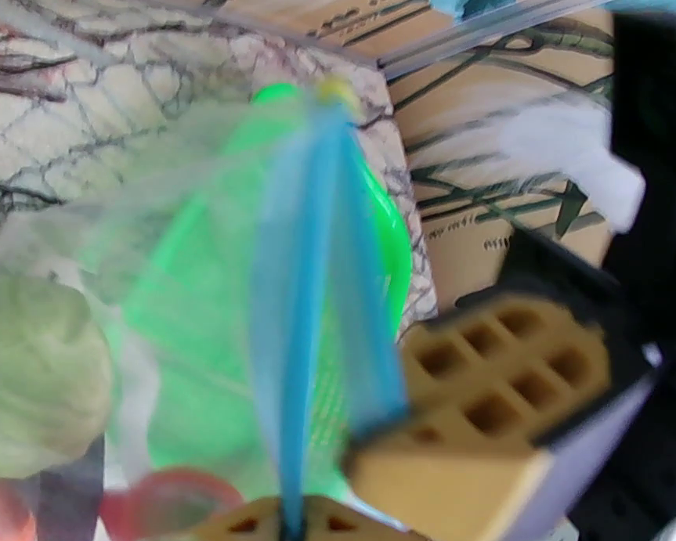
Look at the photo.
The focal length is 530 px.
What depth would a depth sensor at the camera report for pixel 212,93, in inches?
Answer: 20.6 in
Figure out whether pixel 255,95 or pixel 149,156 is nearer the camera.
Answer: pixel 149,156
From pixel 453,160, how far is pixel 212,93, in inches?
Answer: 18.8 in
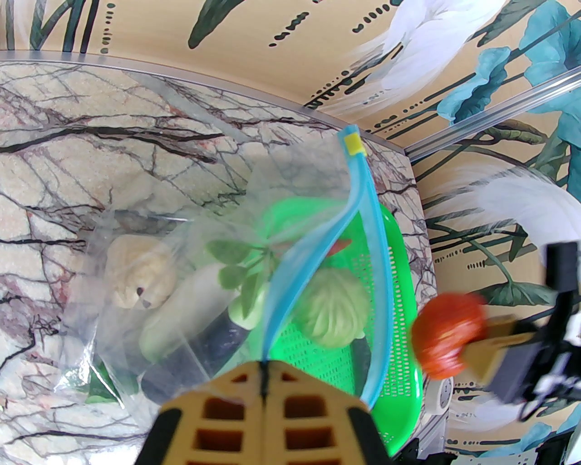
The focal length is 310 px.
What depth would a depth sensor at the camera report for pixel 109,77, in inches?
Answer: 12.4 in
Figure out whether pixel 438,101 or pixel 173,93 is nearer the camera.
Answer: pixel 173,93
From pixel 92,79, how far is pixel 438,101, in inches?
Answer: 25.8 in
